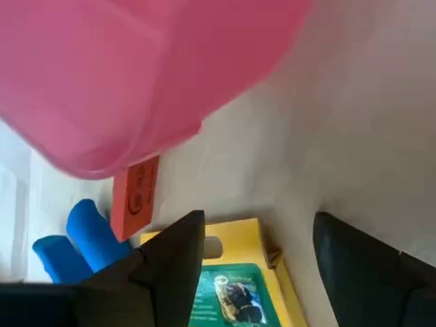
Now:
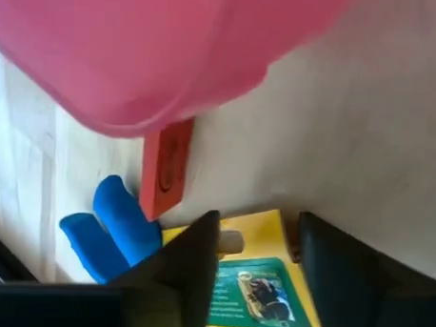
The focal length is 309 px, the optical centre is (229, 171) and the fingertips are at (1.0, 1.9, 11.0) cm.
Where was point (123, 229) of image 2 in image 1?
[95, 249]
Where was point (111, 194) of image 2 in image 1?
[84, 217]
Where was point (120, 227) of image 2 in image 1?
[92, 248]
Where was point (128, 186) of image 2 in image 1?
[100, 209]
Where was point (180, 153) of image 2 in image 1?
[148, 179]
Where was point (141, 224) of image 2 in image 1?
[112, 244]
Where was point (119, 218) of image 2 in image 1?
[91, 239]
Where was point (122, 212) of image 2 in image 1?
[94, 233]
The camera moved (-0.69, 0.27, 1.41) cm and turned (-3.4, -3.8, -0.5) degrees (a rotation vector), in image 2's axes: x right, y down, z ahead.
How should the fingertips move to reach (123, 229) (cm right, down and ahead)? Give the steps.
In image 1: (95, 249)
Lens distortion: small
Without the rotation = (95, 249) rotated by (3.4, 3.8, 0.5) degrees = (120, 227)
Disparity in x = 120 − 123 = -3 px, too small to triangulate
Depth ≈ 14.0 cm
Right of the camera = (x − centre x) × depth ÷ focal length = (123 − 229) × 14.0 ÷ 309 = -4.8 cm
Down from the camera = (y − centre y) × depth ÷ focal length = (229 − 171) × 14.0 ÷ 309 = 2.6 cm
Offset = (right, down, depth) − fingertips = (-4.8, 2.6, 14.0) − (1.0, 1.9, 11.0) = (-5.8, 0.7, 3.0) cm
If I closed now, would that point be between the fingertips? no
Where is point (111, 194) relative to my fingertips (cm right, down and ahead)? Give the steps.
In image 1: (84, 217)
Lens distortion: small
Without the rotation = (84, 217) rotated by (3.4, 3.8, 0.5) degrees = (109, 196)
Disparity in x = 109 − 111 = -2 px, too small to triangulate
Depth ≈ 14.3 cm
Right of the camera = (x − centre x) × depth ÷ focal length = (111 − 229) × 14.3 ÷ 309 = -5.5 cm
Down from the camera = (y − centre y) × depth ÷ focal length = (194 − 171) × 14.3 ÷ 309 = 1.1 cm
Offset = (right, down, depth) − fingertips = (-5.5, 1.1, 14.3) − (1.0, 1.9, 11.0) = (-6.5, -0.8, 3.3) cm
If I closed now, would that point be between the fingertips? no
